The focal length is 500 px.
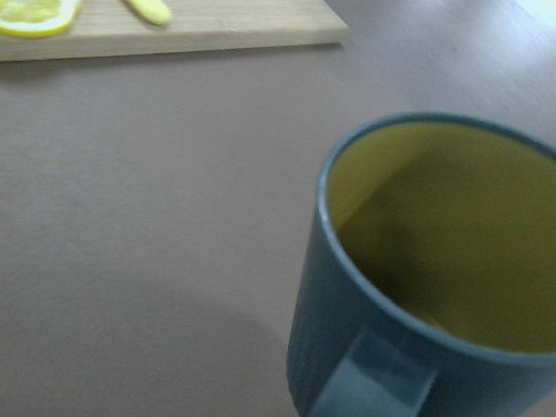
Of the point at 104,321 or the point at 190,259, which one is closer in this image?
the point at 104,321

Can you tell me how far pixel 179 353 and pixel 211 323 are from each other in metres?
0.022

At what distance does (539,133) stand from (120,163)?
0.484 metres

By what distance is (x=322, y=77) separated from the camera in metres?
0.419

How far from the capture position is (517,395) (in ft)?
0.375

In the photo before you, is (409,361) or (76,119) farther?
(76,119)

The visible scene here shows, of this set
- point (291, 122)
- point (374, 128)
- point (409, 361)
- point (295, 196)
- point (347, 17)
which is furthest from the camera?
point (347, 17)

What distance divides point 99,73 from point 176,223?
11.4 cm

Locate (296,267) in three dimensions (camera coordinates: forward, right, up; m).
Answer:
(0.279, 0.010, -0.033)

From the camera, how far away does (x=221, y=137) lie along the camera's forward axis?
0.316 meters

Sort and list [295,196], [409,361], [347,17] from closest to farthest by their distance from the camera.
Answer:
[409,361] < [295,196] < [347,17]

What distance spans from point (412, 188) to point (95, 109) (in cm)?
19.2

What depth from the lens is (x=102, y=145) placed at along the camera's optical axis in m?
0.269

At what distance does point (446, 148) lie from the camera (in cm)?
16.4

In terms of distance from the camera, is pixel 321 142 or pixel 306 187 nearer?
pixel 306 187

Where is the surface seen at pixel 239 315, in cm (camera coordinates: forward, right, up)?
(24.4, -1.9, -5.3)

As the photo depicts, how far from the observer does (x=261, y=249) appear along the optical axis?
0.276 m

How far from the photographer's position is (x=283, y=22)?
16.17 inches

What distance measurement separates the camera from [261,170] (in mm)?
315

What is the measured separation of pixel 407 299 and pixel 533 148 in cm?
7.6

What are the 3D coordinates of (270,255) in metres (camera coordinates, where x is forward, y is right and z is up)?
(0.276, -0.004, -0.026)

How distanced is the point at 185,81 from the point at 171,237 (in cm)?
12.9

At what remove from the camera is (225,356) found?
227mm
